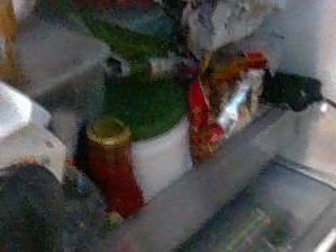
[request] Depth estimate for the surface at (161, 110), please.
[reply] Approximately 20.5 in.
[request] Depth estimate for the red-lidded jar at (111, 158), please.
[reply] Approximately 18.7 in.
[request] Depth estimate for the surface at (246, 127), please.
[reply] Approximately 23.4 in.
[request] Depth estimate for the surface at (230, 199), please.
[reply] Approximately 25.5 in.
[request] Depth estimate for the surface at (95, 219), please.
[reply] Approximately 18.5 in.
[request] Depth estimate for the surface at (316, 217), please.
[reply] Approximately 25.1 in.
